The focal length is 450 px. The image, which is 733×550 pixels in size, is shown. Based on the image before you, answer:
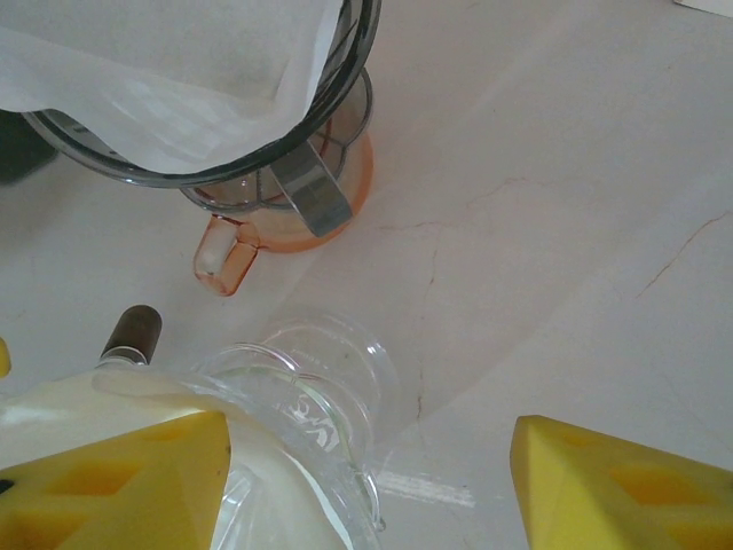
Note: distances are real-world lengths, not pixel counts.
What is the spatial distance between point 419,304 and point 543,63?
0.165 meters

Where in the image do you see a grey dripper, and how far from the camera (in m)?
(309, 189), 0.125 m

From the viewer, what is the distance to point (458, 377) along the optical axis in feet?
0.892

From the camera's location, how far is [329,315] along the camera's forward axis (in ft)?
0.910

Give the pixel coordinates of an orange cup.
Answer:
(223, 258)

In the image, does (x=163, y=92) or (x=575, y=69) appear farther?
(x=575, y=69)

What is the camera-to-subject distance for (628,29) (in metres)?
0.270

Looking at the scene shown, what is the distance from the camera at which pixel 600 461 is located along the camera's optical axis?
2.76 inches

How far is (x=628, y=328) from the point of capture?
26.7 cm

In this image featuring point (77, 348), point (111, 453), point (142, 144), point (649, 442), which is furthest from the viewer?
point (77, 348)

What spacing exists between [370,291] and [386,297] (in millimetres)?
10

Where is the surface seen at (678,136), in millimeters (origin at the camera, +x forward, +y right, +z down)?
(267, 189, -83)

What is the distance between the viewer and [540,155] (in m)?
0.272

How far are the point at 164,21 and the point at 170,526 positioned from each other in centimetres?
10.7

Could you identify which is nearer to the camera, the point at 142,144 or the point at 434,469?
the point at 142,144

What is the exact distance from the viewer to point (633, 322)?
266 millimetres

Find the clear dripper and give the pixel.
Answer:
[315,389]

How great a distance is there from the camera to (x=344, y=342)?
0.276 meters

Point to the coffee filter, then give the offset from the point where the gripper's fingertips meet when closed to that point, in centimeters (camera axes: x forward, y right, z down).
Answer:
(183, 86), offset (1.2, -4.4, -7.8)

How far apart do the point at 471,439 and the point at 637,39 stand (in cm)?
26.2

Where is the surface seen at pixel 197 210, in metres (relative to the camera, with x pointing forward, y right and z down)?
(0.284, -0.105, -0.041)
